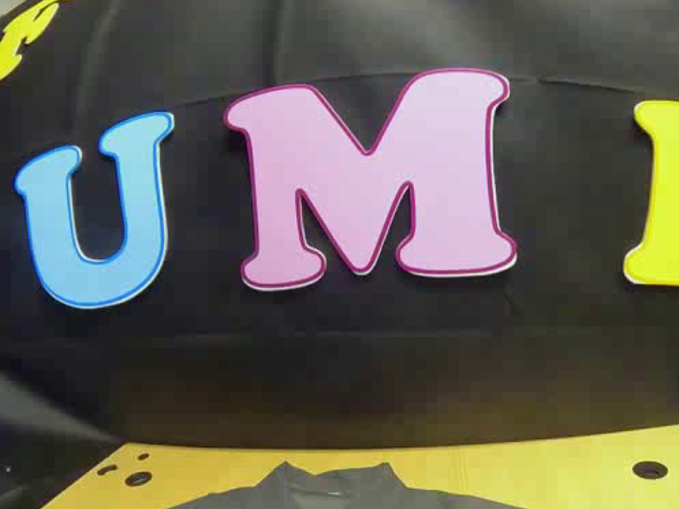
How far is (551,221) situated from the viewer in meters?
0.561

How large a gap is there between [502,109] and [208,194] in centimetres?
42.6

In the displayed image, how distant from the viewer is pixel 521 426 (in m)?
0.627

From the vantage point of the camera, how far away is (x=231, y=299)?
2.136 ft

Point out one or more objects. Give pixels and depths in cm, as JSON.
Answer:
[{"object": "wooden counter", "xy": [603, 476], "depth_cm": 48.8}]

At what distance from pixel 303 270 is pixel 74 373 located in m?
0.468

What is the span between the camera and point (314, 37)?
56.5cm

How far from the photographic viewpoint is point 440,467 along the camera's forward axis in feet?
2.015

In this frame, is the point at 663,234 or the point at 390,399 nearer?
the point at 663,234

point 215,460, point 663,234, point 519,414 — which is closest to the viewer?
point 663,234

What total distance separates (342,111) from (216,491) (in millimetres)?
677

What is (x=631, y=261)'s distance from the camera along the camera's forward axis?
54.4cm

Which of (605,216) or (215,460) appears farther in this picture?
(215,460)

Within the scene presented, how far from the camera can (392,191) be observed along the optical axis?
0.583 m

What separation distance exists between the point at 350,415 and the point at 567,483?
0.376m

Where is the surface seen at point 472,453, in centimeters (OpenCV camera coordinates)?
(21.9, 38.0, 64.2)

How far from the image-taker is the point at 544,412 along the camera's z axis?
615mm

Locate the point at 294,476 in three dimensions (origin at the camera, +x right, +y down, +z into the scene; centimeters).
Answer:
(-8.6, 38.8, 60.6)
